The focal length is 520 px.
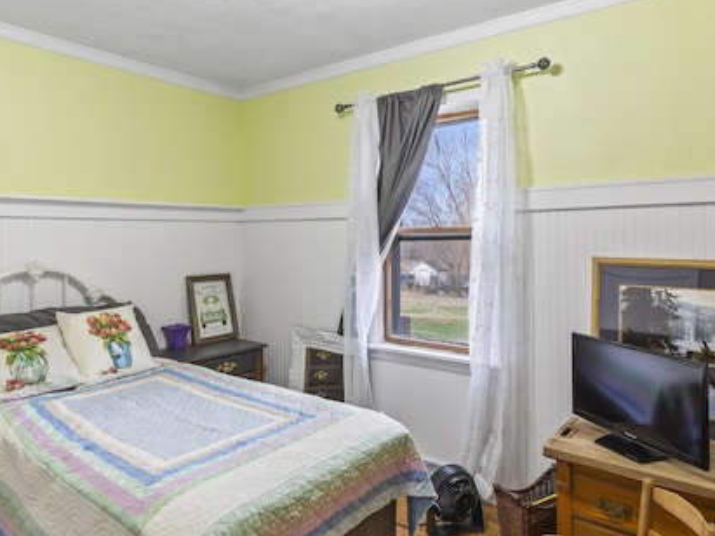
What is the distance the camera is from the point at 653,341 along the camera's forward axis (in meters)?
2.36

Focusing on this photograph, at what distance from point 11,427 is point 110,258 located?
4.67 feet

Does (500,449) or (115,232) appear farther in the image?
(115,232)

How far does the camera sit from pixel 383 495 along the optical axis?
207cm

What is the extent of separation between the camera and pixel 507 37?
2.76 meters

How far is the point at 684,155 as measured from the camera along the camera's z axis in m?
2.31

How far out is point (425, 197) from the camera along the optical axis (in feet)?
10.6

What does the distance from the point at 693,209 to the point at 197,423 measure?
7.75 ft

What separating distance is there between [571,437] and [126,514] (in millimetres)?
1761

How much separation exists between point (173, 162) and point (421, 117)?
1868 millimetres

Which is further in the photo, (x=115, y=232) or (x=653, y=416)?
(x=115, y=232)

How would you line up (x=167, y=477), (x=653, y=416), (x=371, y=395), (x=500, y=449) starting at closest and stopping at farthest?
1. (x=167, y=477)
2. (x=653, y=416)
3. (x=500, y=449)
4. (x=371, y=395)

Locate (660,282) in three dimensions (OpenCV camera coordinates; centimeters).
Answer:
(137, 6, 235)

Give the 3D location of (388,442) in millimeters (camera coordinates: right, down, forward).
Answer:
(125, 700, 2124)

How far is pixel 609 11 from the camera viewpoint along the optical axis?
2440 mm

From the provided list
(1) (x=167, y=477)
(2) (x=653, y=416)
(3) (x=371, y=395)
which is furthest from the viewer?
(3) (x=371, y=395)

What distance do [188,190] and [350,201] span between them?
52.2 inches

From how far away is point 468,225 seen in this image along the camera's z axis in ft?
10.0

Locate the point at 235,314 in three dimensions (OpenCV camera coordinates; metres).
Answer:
(-0.96, 0.35, 4.08)

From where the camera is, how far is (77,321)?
9.53ft

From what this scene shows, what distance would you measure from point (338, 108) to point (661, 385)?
8.04 feet

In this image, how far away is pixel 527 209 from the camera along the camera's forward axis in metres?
2.74
